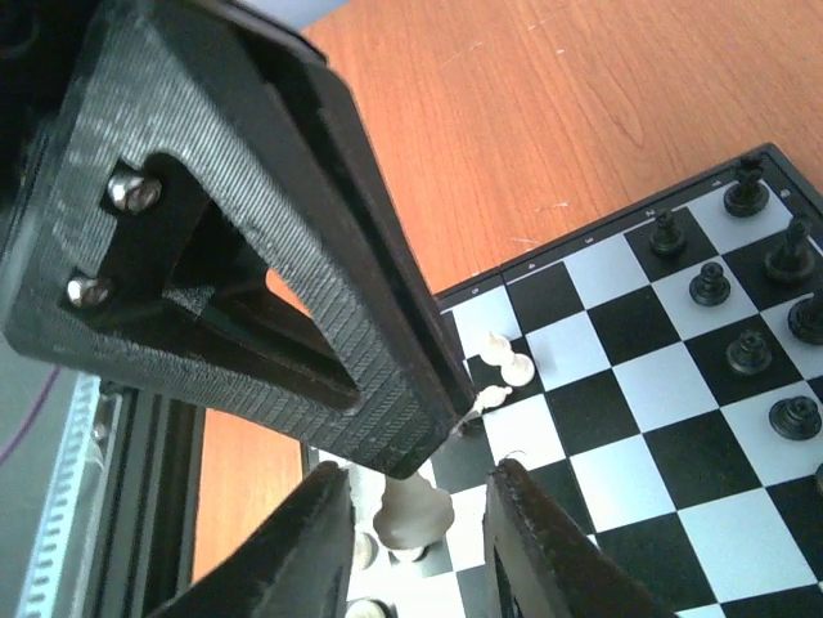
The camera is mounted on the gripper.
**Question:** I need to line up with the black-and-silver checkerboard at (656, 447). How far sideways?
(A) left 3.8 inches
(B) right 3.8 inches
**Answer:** (B)

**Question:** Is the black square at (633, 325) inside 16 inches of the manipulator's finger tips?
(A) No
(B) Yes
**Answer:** (B)

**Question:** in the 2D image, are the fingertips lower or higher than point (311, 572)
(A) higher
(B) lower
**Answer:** (A)

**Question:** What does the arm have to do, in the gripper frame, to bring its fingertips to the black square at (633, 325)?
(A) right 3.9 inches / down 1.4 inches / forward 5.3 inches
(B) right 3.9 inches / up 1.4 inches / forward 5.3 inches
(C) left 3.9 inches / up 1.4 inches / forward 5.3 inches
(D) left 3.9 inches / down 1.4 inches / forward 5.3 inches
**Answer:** (A)

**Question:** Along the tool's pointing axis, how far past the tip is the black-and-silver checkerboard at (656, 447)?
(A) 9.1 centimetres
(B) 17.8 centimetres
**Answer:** (A)

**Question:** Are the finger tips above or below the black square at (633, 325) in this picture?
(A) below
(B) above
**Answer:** (A)

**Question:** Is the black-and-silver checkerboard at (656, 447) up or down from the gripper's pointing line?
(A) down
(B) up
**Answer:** (A)

